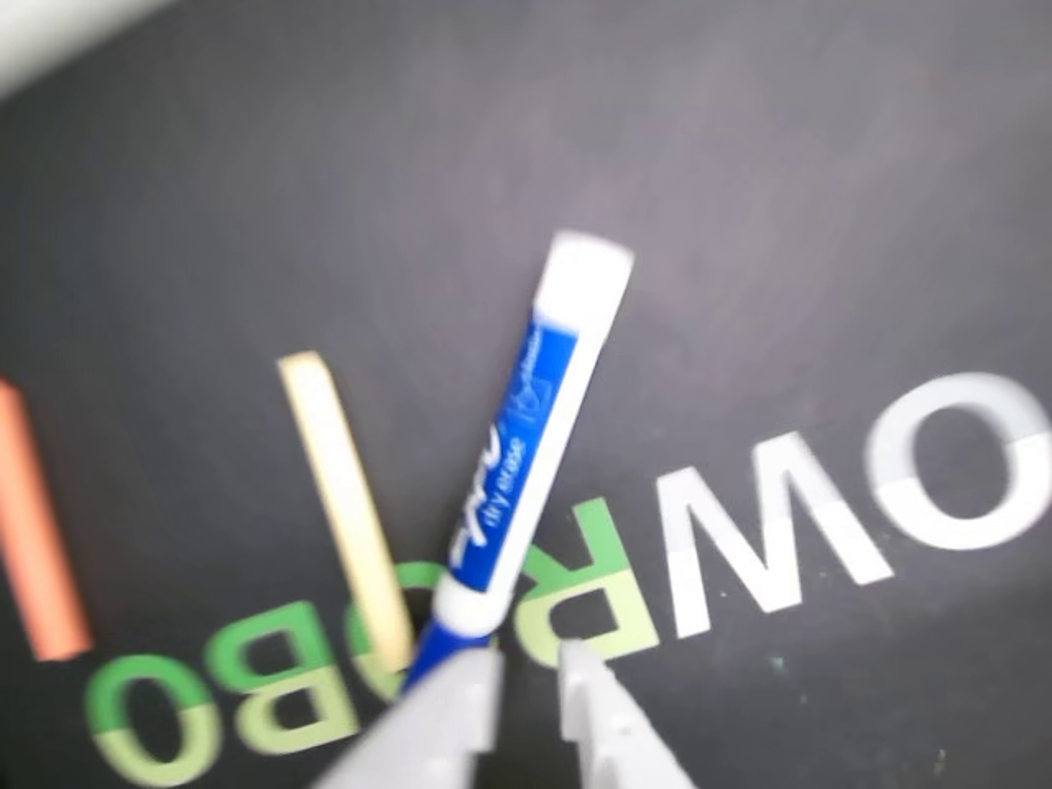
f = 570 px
What distance separates the marker at 585,270 from the thin yellow stick at 322,426?
1: 0.13 meters 2: 0.07 meters
2
Before I go further, how long is the thin yellow stick?
1: 0.08 meters 2: 0.04 meters
1
How wide is the thin yellow stick, for grasping purposes? In meters, please. Round it.
0.01 meters
Quick one: depth of the thin yellow stick?
1: 0.10 meters 2: 0.14 meters
2
